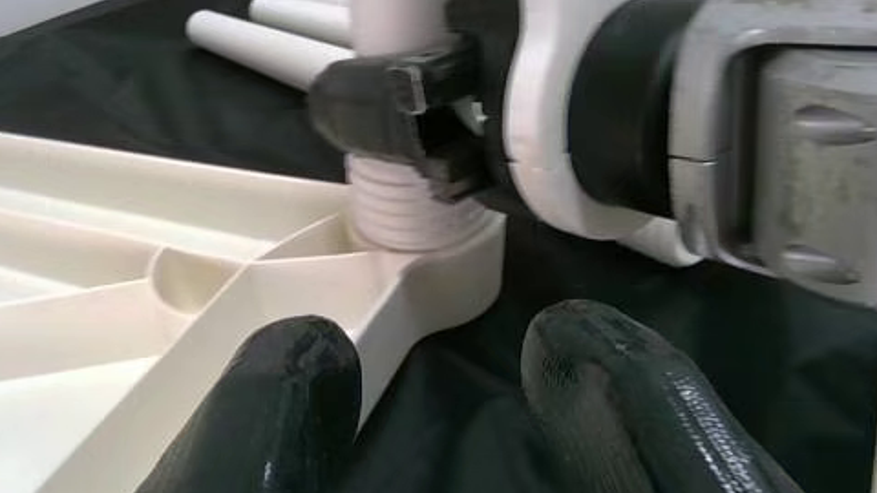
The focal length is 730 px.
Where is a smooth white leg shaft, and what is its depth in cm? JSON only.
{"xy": [280, 55], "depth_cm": 38.7}
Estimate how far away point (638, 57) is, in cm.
13.4
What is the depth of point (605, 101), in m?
0.14
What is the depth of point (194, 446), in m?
0.07
